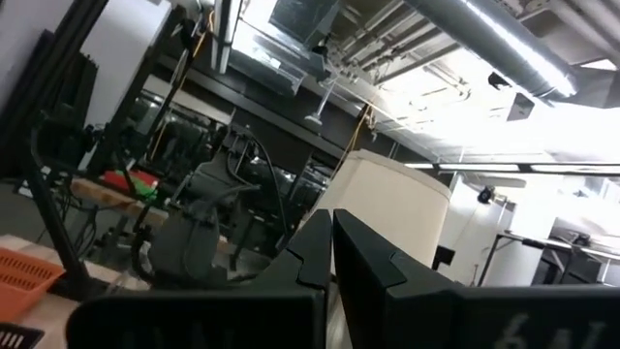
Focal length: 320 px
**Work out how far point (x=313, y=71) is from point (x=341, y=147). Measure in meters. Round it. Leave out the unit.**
1.3

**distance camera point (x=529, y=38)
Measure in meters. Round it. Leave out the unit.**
2.1

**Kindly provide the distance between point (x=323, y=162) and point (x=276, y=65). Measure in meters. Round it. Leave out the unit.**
1.6

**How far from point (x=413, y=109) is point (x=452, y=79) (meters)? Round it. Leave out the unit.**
0.9

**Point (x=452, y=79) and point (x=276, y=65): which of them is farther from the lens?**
point (x=276, y=65)

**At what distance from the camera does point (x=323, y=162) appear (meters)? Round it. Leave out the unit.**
5.1

